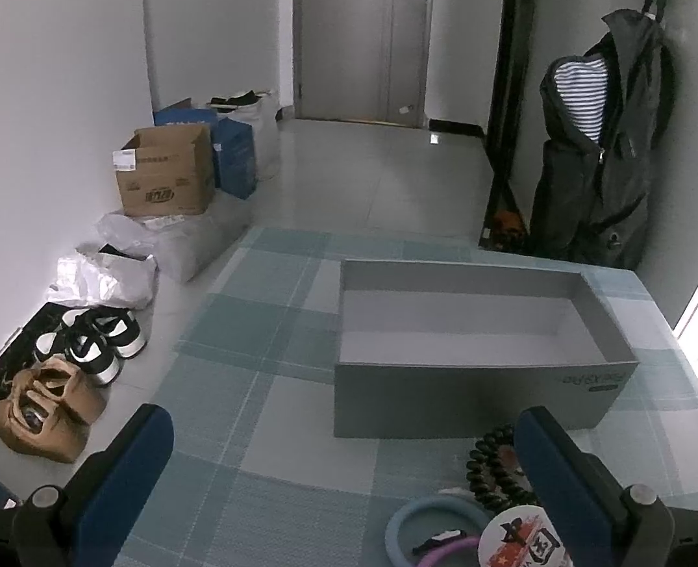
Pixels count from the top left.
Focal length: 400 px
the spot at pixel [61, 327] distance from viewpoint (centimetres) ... 78.6
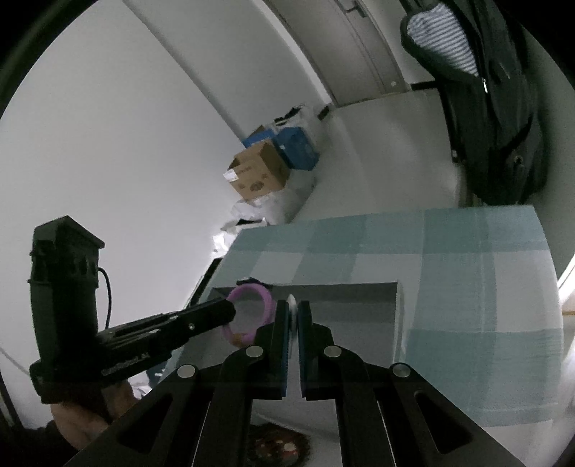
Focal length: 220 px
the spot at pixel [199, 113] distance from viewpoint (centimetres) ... 97.4
